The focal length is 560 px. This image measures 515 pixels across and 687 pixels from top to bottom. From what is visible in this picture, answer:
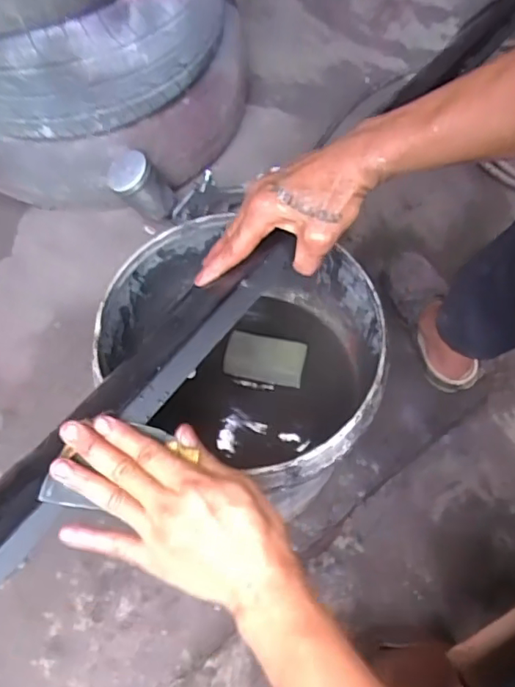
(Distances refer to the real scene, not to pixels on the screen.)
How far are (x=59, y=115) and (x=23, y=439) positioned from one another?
19.65 inches

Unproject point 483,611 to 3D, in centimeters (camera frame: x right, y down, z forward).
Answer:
(31.2, 37.1, 73.0)

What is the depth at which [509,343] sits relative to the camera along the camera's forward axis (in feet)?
2.521

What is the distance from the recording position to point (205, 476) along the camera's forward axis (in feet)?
1.254

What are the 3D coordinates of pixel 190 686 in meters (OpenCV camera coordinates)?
(-0.089, 0.461, 0.702)

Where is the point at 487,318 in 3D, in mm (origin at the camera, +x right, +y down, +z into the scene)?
(299, -27, 732)

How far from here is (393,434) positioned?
2.793ft

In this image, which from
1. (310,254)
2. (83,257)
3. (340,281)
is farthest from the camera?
(83,257)

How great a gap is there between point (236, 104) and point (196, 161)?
14.9cm

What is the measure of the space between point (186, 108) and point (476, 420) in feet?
2.325

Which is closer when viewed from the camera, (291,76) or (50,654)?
(50,654)

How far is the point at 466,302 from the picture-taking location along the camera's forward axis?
71.4 cm

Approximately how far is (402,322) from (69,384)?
0.562m

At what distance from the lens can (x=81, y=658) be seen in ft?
2.436

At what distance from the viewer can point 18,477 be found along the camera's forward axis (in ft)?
1.576

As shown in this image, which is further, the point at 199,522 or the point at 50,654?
the point at 50,654

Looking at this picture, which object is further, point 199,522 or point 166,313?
point 166,313

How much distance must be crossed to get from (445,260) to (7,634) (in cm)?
94.8

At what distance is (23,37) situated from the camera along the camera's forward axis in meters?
0.806

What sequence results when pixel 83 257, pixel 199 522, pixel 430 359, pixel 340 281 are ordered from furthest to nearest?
1. pixel 83 257
2. pixel 430 359
3. pixel 340 281
4. pixel 199 522

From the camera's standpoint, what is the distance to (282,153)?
1.273 meters

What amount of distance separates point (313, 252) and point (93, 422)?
21.9 cm

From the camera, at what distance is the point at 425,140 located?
0.431m
